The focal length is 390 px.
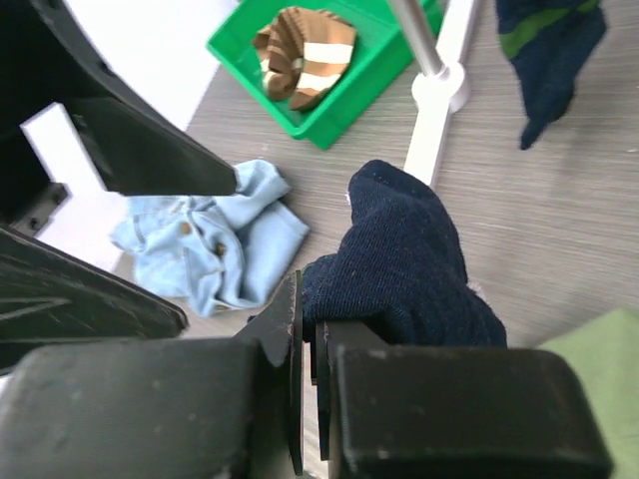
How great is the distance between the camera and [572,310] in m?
0.305

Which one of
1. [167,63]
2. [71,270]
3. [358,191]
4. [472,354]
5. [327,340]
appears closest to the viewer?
[472,354]

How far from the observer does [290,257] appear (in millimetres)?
467

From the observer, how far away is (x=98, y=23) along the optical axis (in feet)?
2.158

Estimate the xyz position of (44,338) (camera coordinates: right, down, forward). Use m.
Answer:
(-0.098, 0.035, 0.137)

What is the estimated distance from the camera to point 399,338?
98 mm

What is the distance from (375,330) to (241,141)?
0.583 meters

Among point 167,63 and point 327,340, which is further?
point 167,63

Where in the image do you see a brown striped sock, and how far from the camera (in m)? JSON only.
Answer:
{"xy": [305, 50], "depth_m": 0.552}

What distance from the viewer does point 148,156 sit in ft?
0.647

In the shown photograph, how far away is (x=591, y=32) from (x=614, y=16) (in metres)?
0.174

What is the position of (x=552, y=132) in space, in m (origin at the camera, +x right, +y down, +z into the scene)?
(0.218, -0.101, 0.365)

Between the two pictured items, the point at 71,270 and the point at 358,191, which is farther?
the point at 358,191

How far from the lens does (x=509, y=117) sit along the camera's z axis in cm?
39.4

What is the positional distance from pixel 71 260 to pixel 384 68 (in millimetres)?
439

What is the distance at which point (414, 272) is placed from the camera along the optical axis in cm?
10.8

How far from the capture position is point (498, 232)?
359 millimetres

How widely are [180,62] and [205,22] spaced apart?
10.2 centimetres
